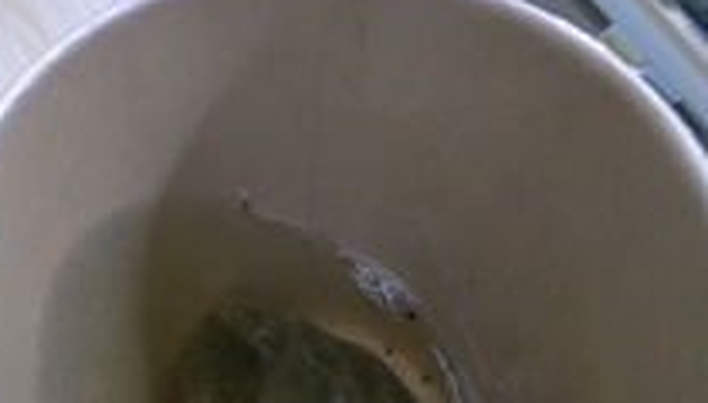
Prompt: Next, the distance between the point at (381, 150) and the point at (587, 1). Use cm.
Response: Approximately 143.3 cm

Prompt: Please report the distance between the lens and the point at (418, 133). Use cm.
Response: Approximately 11.5 cm

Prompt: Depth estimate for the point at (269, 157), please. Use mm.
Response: Approximately 119 mm

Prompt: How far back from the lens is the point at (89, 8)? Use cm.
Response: Approximately 45.7 cm

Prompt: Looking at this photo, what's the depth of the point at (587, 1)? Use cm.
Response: Approximately 144.8 cm

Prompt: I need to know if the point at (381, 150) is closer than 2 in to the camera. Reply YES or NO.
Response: NO

